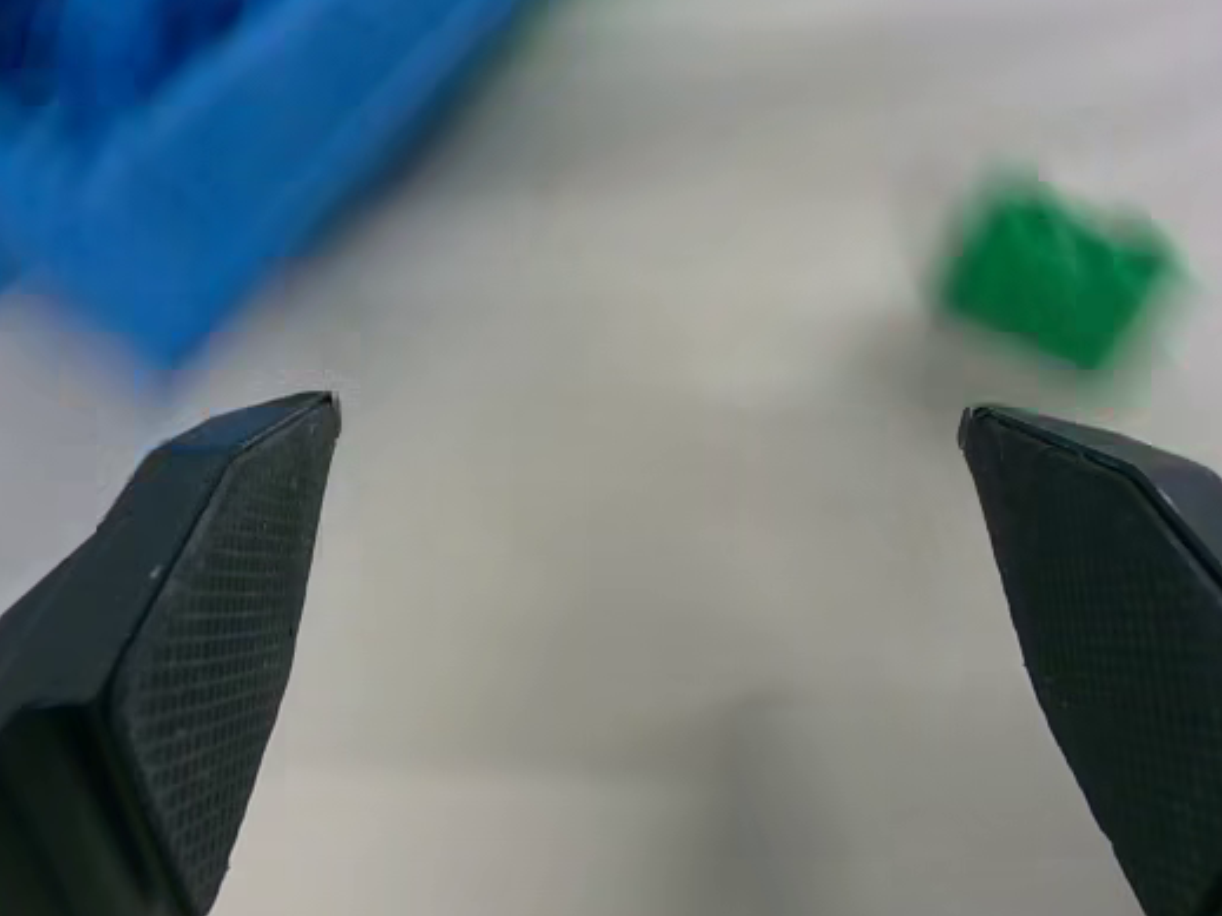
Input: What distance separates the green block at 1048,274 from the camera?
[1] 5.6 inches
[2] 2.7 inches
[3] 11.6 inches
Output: [1] 5.6 inches
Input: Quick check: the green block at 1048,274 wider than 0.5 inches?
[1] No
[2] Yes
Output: [2] Yes
